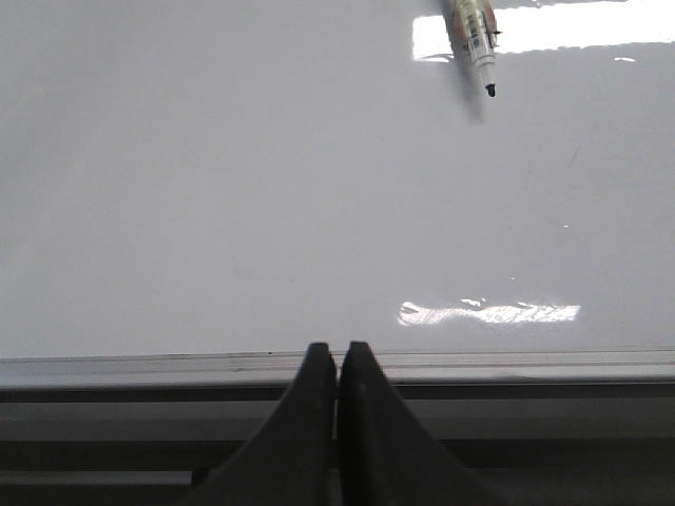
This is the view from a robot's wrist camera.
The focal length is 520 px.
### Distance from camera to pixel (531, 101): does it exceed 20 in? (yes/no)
no

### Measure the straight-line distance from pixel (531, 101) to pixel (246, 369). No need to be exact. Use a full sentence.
The real-world distance between pixel (531, 101) and pixel (246, 369) is approximately 26 cm.

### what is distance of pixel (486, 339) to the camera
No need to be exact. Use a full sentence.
In this image, the depth of pixel (486, 339) is roughly 32 cm.

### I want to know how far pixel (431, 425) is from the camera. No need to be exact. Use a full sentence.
Relative to the camera, pixel (431, 425) sits at a depth of 34 cm.

